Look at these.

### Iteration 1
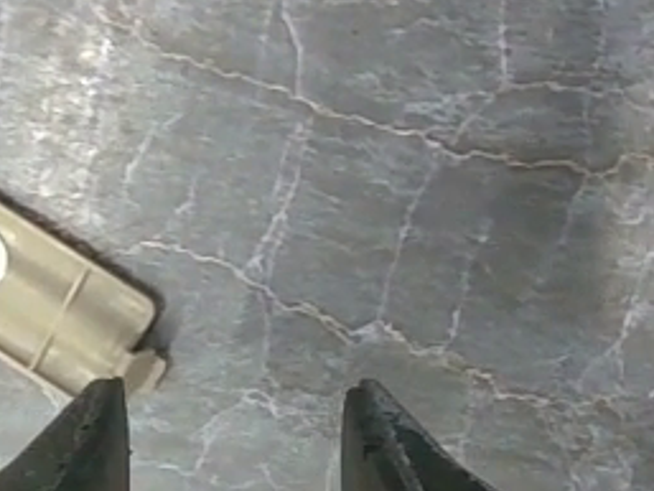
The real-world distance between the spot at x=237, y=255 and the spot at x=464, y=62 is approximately 46 millimetres.

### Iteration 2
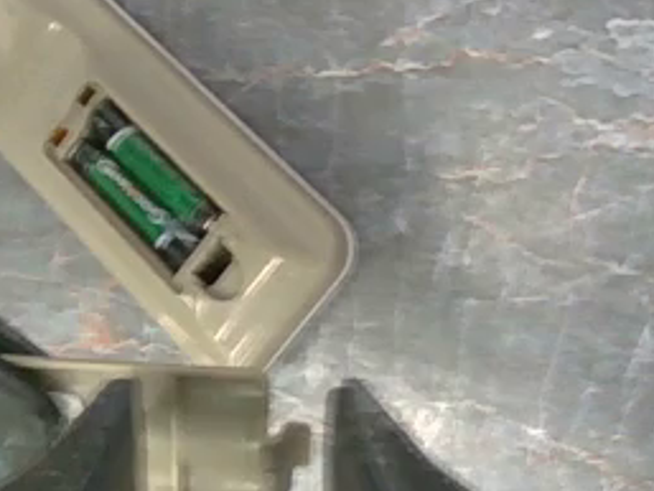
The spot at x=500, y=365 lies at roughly 248 millimetres from the camera.
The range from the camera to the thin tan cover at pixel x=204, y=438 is 151 millimetres.
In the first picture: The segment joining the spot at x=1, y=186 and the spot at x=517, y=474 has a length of 95 millimetres.

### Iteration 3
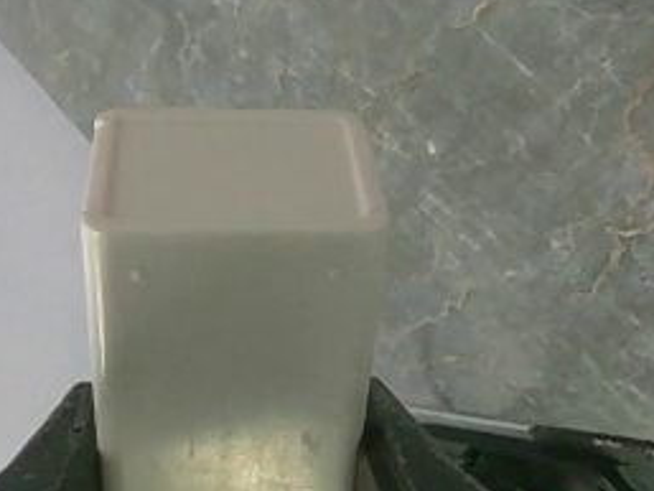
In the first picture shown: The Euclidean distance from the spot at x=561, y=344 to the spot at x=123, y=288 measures 70 millimetres.
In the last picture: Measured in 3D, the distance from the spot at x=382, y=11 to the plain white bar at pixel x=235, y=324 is 292 millimetres.
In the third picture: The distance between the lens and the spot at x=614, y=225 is 379 millimetres.
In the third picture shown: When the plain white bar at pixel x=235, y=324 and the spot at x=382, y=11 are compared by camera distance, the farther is the spot at x=382, y=11.
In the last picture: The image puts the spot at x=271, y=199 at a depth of 107 millimetres.
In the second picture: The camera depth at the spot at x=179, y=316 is 260 millimetres.
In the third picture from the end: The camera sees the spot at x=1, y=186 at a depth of 178 millimetres.
